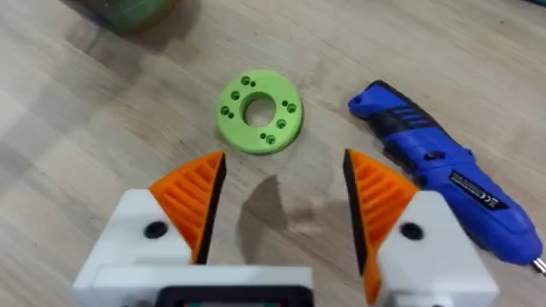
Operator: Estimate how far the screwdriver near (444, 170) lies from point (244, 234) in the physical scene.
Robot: 19.5 centimetres
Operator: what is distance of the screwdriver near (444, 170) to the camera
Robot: 27.0 centimetres
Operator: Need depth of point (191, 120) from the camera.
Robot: 34.5 centimetres
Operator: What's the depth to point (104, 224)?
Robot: 33.1 centimetres
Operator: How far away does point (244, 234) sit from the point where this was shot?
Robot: 31.6 centimetres
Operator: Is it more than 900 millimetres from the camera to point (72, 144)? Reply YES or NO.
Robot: NO
